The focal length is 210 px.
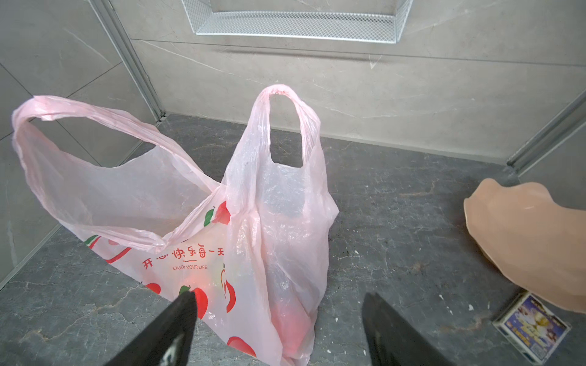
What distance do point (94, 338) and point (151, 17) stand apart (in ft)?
2.42

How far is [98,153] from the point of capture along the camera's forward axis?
2.135 feet

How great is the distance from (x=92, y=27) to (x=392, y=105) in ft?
2.85

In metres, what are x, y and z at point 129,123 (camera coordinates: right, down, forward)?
(-0.147, -0.055, 0.200)

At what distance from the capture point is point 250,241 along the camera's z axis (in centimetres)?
28.2

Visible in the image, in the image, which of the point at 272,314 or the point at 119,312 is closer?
the point at 272,314

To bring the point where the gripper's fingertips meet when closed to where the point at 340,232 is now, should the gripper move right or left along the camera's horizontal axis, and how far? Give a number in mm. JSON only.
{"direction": "right", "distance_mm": 140}

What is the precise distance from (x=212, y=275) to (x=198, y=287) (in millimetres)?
37

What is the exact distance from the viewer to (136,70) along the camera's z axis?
0.70 m

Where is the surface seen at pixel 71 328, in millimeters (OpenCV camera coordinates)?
(-393, 257, 386)

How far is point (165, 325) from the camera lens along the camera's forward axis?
7.0cm

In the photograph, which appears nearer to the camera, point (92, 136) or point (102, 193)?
point (102, 193)

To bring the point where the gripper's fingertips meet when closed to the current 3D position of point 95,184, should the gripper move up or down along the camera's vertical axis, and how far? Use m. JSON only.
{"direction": "up", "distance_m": 0.050}

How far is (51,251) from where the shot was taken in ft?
1.58

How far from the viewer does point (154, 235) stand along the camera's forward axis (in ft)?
0.90

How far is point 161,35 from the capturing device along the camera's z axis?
0.61 meters

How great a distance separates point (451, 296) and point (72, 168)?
0.61m

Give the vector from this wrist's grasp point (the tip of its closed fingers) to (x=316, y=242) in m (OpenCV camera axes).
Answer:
(0.051, 0.027, 0.190)

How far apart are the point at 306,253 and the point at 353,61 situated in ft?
1.54

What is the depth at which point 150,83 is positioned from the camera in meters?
0.75

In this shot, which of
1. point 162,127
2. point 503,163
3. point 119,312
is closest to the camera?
point 119,312

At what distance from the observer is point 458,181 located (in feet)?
1.76

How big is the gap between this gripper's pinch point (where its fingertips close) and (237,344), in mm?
296

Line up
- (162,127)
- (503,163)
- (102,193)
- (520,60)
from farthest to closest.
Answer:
1. (162,127)
2. (503,163)
3. (520,60)
4. (102,193)

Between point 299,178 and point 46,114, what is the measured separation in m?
0.23

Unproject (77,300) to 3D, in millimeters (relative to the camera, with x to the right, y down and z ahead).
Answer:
(-410, 222, 414)
